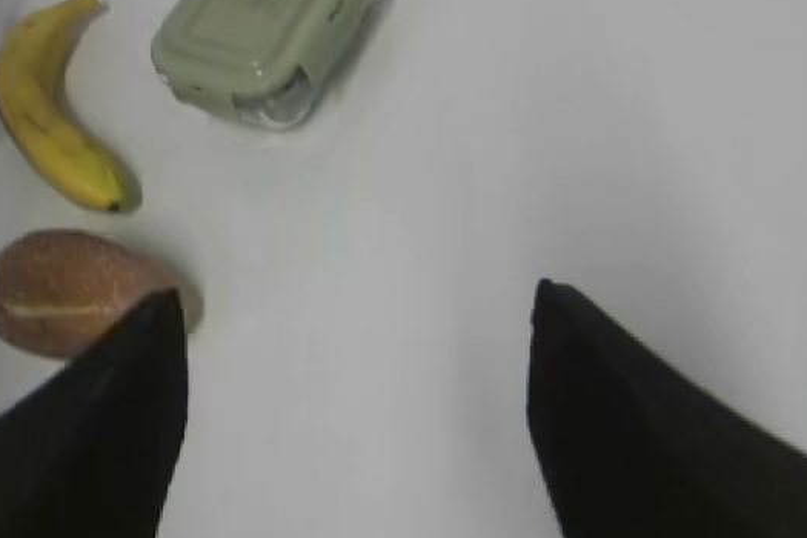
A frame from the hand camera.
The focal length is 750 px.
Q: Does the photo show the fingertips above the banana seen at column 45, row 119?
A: No.
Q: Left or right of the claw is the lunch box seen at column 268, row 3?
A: left
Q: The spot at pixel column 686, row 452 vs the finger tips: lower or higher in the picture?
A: Lower.
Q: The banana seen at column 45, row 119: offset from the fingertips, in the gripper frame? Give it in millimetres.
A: left 187, down 86, forward 351
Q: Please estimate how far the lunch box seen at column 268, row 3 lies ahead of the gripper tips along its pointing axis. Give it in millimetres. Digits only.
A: 341
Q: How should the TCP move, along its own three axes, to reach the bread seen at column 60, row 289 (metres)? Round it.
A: left 0.14, down 0.13, forward 0.22
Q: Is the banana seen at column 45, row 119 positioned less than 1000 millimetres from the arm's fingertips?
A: Yes.
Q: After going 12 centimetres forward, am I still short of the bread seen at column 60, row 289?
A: Yes.
